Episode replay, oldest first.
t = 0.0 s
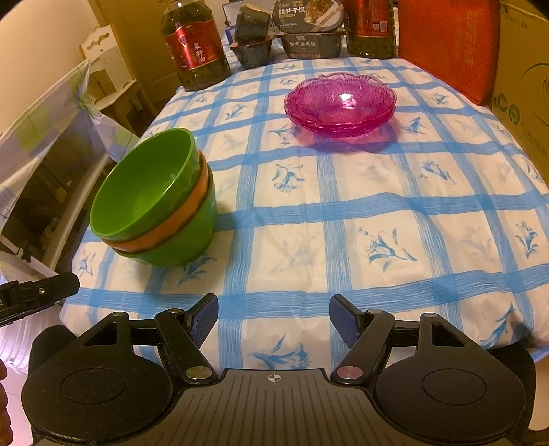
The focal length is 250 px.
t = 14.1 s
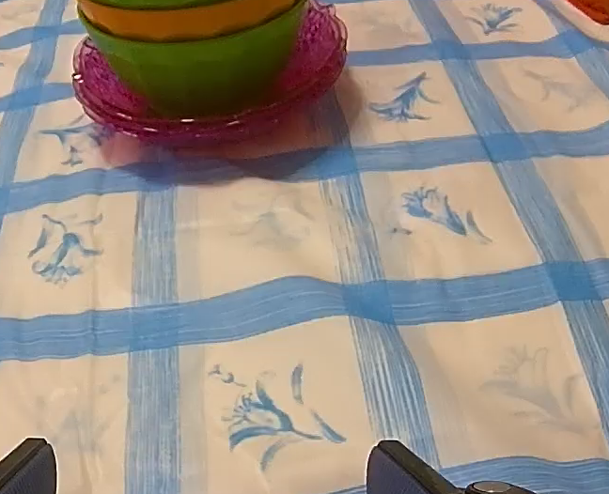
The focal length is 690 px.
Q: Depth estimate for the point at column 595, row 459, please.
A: 28.1 cm.
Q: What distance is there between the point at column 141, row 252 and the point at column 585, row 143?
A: 28.8 cm.
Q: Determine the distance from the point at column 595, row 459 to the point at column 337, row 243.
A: 17.5 cm.
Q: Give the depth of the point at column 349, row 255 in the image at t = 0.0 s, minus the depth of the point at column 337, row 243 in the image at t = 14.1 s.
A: -11.4 cm.
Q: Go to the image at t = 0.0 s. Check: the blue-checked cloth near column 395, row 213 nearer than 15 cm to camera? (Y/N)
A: N.
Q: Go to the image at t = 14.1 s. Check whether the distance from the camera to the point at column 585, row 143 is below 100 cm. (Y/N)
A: Y.
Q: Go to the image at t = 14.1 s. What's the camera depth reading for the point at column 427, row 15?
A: 56.0 cm.
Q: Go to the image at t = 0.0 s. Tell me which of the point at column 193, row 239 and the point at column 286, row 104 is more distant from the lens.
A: The point at column 286, row 104.
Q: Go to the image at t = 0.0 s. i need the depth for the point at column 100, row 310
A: 29.1 cm.
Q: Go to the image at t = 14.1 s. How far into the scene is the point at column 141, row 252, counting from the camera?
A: 37.7 cm.
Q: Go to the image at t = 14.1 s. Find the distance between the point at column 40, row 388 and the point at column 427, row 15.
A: 42.5 cm.
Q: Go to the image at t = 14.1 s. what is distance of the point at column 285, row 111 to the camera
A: 40.7 cm.
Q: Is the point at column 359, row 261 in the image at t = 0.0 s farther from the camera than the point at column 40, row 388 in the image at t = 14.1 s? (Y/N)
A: N.
